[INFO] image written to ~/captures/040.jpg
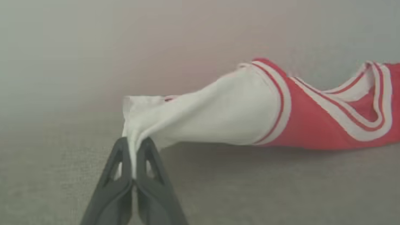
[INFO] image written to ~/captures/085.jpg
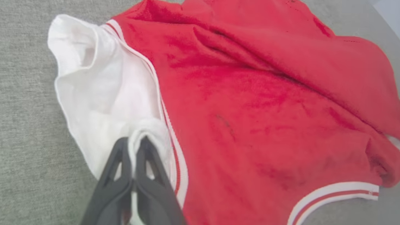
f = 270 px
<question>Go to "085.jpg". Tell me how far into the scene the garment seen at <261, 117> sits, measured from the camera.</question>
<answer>The garment seen at <261, 117> has a depth from the camera of 23.2 cm.</answer>
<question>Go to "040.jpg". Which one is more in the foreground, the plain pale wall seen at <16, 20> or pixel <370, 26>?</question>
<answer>Of the plain pale wall seen at <16, 20> and pixel <370, 26>, the camera is closer to the plain pale wall seen at <16, 20>.</answer>
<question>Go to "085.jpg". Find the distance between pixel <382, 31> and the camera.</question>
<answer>Along the camera's viewing axis, pixel <382, 31> is 51.5 cm out.</answer>
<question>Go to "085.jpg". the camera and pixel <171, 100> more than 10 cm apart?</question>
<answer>Yes</answer>
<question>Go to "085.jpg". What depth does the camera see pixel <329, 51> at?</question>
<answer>The z-distance from the camera to pixel <329, 51> is 28.8 cm.</answer>
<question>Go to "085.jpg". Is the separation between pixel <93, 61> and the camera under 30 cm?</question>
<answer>Yes</answer>
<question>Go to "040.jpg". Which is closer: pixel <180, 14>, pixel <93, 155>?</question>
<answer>Between pixel <180, 14> and pixel <93, 155>, the one closer to the camera is pixel <93, 155>.</answer>
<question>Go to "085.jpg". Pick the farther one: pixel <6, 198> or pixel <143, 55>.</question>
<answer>Measured from the camera, the farther of pixel <6, 198> and pixel <143, 55> is pixel <143, 55>.</answer>
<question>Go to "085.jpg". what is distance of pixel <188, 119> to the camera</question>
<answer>In camera coordinates, pixel <188, 119> has a depth of 18.9 cm.</answer>
